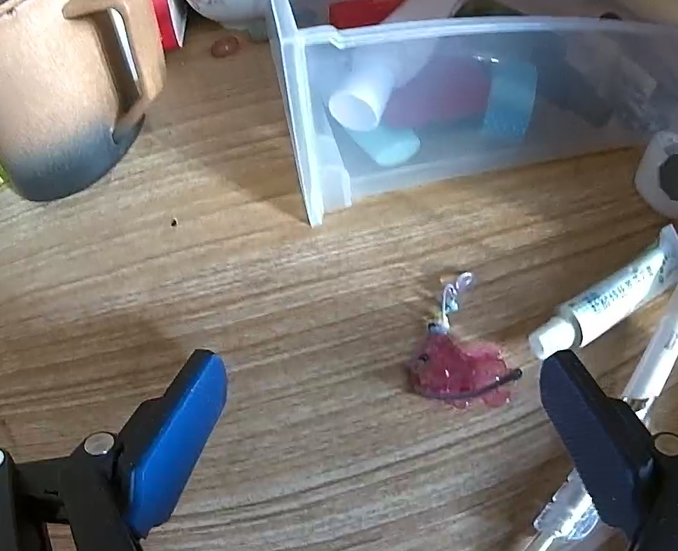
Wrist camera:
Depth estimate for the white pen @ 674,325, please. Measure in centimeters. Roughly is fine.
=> 11cm.
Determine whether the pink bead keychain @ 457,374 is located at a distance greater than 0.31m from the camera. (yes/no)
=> No.
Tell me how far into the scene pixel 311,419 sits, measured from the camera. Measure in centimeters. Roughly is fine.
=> 13cm.
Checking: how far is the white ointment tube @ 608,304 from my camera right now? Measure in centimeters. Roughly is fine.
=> 12cm.
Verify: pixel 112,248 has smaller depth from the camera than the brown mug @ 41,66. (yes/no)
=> No.
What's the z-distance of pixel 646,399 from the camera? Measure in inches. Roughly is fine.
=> 4in.
